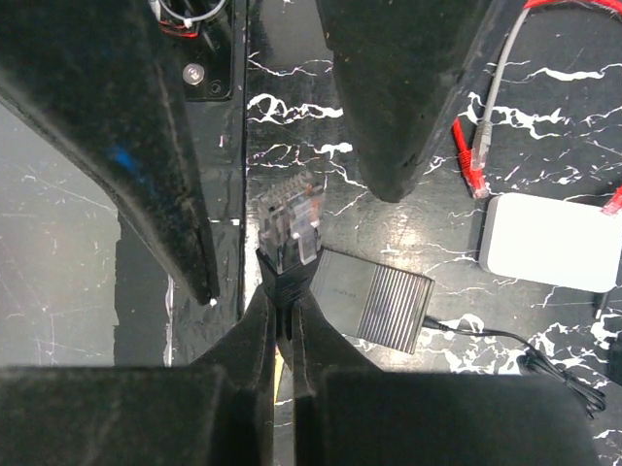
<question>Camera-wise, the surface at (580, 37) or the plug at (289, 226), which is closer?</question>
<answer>plug at (289, 226)</answer>
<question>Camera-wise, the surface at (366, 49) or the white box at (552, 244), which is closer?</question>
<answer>surface at (366, 49)</answer>
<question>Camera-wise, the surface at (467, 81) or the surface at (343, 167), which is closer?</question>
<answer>surface at (467, 81)</answer>
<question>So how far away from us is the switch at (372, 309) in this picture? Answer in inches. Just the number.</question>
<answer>14</answer>
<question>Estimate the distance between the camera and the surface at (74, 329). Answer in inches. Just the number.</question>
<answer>15</answer>
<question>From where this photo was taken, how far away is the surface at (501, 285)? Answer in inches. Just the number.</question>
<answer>15</answer>
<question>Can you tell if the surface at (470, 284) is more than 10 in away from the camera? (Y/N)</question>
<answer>Y</answer>
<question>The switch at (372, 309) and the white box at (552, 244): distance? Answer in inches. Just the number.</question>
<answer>6</answer>
